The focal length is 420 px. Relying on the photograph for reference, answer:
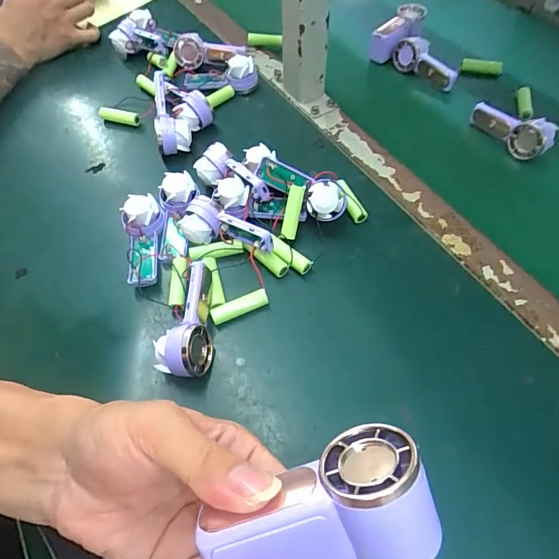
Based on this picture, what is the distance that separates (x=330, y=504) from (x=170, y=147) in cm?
41.7

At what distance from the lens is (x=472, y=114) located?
487 millimetres

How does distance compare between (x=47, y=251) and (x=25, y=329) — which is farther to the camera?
(x=47, y=251)

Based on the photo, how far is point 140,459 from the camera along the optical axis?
0.182 meters

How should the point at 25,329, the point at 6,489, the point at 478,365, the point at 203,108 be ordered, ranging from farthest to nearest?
1. the point at 203,108
2. the point at 25,329
3. the point at 478,365
4. the point at 6,489

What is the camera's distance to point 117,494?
198 millimetres

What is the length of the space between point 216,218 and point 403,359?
0.205m

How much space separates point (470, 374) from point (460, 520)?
0.344ft

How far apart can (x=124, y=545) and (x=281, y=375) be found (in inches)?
6.38

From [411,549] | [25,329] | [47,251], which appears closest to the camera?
[411,549]

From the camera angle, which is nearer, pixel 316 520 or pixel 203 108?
pixel 316 520

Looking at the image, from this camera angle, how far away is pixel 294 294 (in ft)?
1.225

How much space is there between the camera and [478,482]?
11.02 inches

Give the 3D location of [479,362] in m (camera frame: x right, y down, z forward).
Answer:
(0.160, 0.066, 0.333)

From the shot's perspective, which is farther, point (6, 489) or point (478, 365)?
point (478, 365)

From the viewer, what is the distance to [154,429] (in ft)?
0.600

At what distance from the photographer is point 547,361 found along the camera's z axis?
13.01 inches

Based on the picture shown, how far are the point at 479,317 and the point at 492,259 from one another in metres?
0.061

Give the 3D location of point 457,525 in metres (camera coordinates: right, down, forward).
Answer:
(0.114, 0.157, 0.267)

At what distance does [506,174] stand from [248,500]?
457 millimetres

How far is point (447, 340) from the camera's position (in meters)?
0.346

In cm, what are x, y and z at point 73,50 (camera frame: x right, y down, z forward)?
(-31.3, -34.8, 63.4)

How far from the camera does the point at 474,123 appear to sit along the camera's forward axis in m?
0.494
